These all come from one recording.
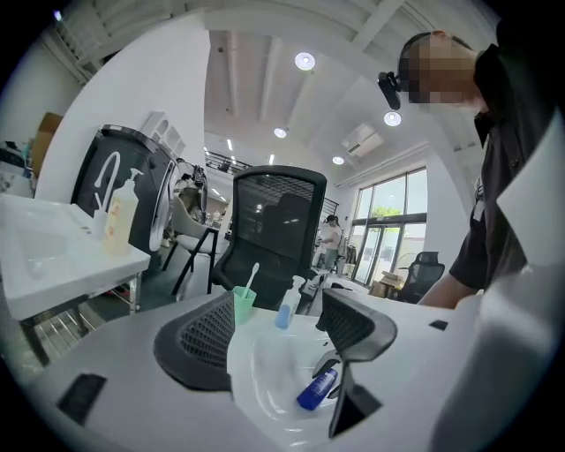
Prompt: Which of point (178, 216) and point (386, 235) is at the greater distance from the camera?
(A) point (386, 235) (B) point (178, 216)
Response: A

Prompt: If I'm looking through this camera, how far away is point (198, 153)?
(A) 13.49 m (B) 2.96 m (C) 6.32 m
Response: B

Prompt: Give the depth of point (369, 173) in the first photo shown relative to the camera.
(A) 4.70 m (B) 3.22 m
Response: A

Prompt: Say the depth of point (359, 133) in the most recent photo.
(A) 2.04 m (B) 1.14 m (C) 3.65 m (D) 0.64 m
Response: C

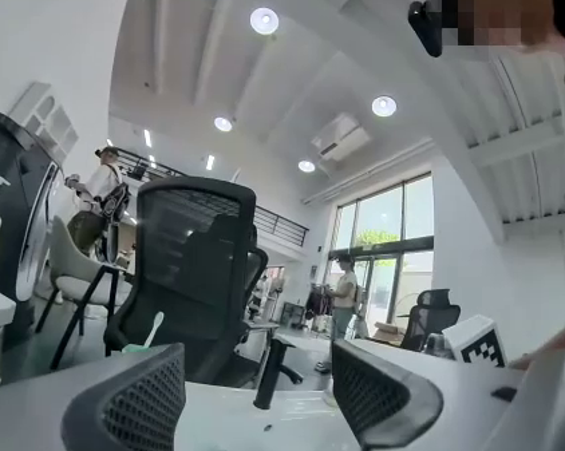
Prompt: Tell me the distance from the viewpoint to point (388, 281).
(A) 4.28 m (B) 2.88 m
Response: A

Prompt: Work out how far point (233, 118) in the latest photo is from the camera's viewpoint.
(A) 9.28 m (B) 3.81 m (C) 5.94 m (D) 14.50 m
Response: C

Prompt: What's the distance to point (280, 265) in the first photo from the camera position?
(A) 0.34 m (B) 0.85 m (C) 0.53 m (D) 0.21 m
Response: C

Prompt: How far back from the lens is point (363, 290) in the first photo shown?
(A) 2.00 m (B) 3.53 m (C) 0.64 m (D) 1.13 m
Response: B

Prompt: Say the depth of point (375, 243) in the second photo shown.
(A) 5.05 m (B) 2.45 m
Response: A

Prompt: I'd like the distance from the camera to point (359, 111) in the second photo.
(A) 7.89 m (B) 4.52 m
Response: B

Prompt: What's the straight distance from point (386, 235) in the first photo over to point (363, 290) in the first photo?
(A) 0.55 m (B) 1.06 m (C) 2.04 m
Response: C

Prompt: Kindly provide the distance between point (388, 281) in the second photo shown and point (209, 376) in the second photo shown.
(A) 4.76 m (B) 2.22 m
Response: A

